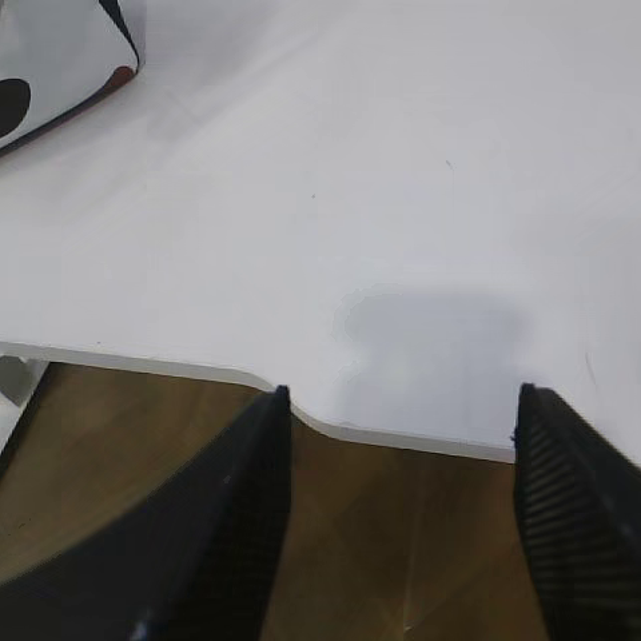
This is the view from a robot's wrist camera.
Prompt: wrist cam: the bag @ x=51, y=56 above or below the jaws' center line, how far
Answer in a sentence.
Response: Move 0.037 metres up.

Prompt: Would the gripper still be short of the bag after advancing 0.9 metres in the direction it points? Reply YES or NO.
Response: NO

Prompt: What's the horizontal offset of the bag from the tool tip in this view? Tell me briefly.
Response: Something like 0.218 metres to the left.

